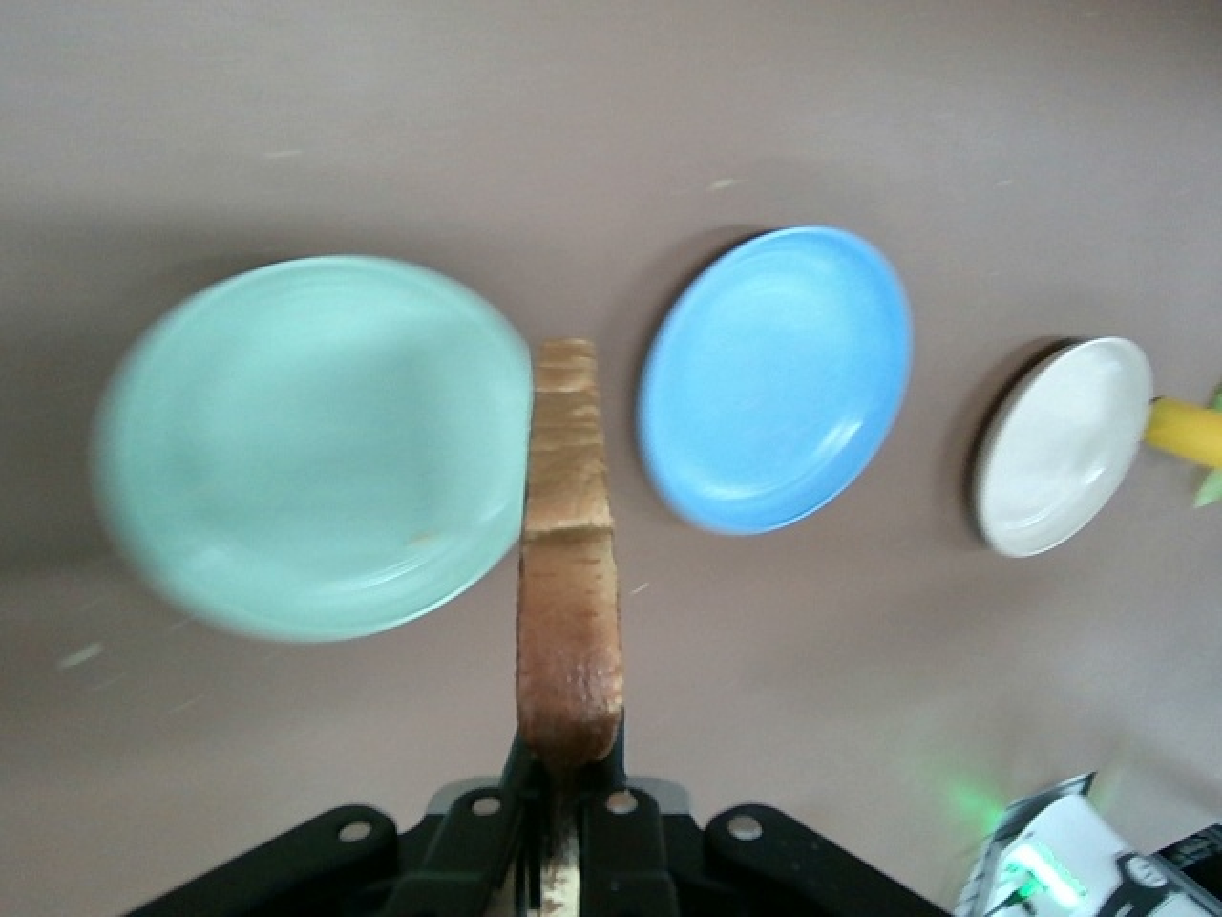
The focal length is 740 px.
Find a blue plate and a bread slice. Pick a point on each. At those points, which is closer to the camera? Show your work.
Blue plate: pixel (776, 379), depth ≈ 47.3 cm
Bread slice: pixel (569, 553), depth ≈ 13.4 cm
Comparison: 13.4 < 47.3
Closer: bread slice
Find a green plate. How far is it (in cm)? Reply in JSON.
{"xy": [316, 444], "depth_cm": 37.4}
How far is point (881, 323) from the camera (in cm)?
47.9
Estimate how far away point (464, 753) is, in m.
0.51
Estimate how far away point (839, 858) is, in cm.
10.3
